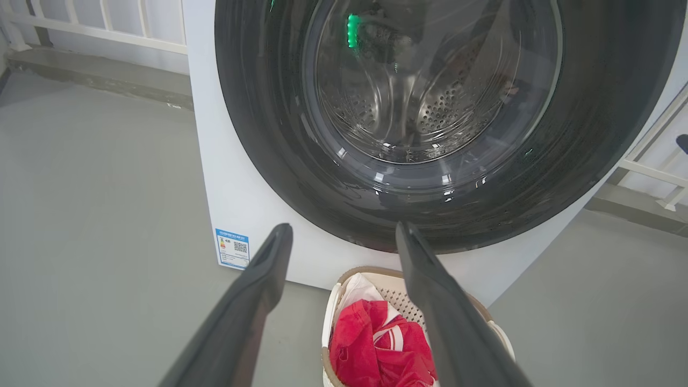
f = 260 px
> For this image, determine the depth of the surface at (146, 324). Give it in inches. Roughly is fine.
~19 inches
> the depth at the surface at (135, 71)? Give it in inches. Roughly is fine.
~48 inches
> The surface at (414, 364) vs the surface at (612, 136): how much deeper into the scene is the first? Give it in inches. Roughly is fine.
~6 inches
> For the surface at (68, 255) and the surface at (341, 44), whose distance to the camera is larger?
the surface at (68, 255)
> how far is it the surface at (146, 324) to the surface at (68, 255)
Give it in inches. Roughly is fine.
~11 inches
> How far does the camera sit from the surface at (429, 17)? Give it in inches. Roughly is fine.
~12 inches
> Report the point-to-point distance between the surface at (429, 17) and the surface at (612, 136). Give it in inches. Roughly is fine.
~10 inches
